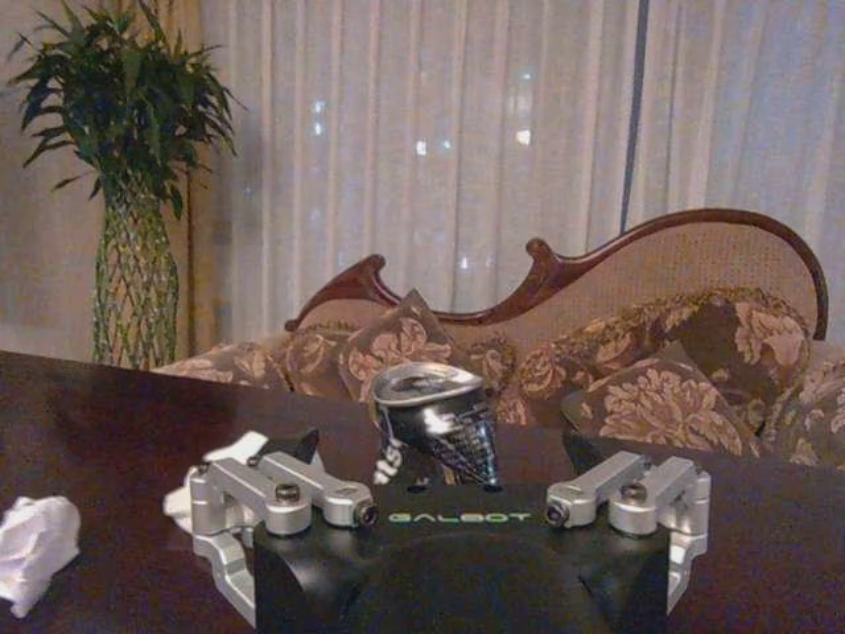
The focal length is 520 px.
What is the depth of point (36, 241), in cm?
245.4
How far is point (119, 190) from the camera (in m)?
1.928
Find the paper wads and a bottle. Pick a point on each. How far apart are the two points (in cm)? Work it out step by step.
Paper wads: pixel (33, 547), depth ≈ 23.4 cm
Bottle: pixel (436, 420), depth ≈ 23.3 cm
Gap across the image ≈ 19.4 cm
Depth gap = 23.4 - 23.3 = 0.1 cm
Total distance = √(gap across the image² + depth gap²) = √(19.4² + 0.1²) = 19.4 cm
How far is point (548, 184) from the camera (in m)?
2.231
